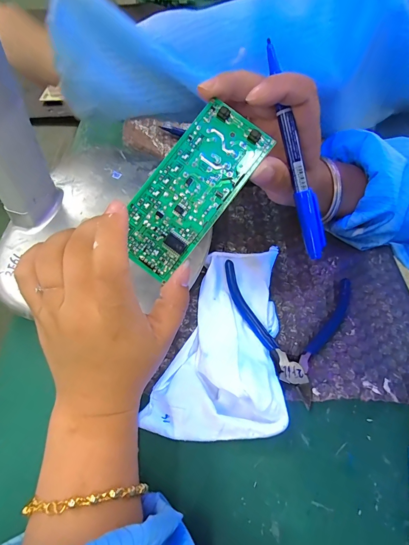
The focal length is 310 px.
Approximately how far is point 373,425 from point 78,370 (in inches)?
8.08

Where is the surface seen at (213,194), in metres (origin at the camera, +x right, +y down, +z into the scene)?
(0.006, -0.047, 0.188)

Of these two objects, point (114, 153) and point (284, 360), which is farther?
point (114, 153)

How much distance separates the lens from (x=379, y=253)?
0.309m

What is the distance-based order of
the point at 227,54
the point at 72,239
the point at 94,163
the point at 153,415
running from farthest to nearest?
the point at 94,163 → the point at 227,54 → the point at 153,415 → the point at 72,239

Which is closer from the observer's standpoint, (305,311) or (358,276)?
(305,311)

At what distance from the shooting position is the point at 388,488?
7.93 inches

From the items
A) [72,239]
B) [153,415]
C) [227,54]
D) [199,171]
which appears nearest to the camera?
[72,239]

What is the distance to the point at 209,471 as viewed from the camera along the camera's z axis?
203 mm

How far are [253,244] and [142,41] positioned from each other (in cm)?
18.7

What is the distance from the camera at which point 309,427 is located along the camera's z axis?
21.9 centimetres

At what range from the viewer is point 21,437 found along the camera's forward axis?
21.1cm

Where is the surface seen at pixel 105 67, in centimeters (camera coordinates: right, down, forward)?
(-7.5, -15.7, 23.8)

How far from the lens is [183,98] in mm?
253

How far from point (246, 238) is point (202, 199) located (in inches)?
5.25

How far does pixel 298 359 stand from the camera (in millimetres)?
238

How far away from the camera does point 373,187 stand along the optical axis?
0.259 metres

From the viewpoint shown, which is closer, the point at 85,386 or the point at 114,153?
the point at 85,386

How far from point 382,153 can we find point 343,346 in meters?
0.165

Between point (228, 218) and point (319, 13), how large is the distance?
17.7 centimetres

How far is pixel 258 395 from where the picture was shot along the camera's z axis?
0.208m

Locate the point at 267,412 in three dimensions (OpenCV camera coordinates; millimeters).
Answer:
(42, 93, 208)

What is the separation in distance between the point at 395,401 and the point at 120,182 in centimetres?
28.0
